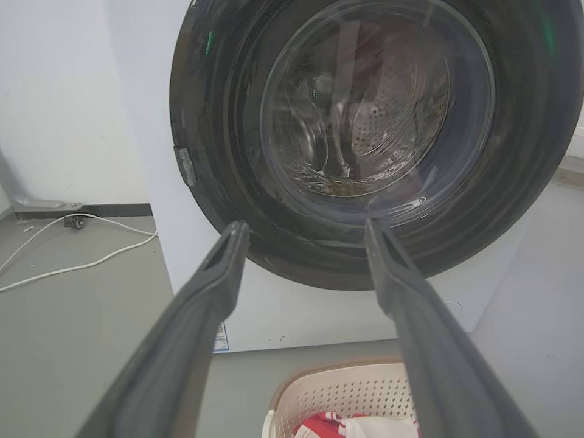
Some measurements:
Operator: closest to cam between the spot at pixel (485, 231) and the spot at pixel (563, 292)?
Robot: Should be the spot at pixel (485, 231).
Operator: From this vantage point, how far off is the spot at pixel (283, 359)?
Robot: Roughly 635 mm from the viewpoint.
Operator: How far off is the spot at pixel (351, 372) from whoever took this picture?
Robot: Close to 465 mm.
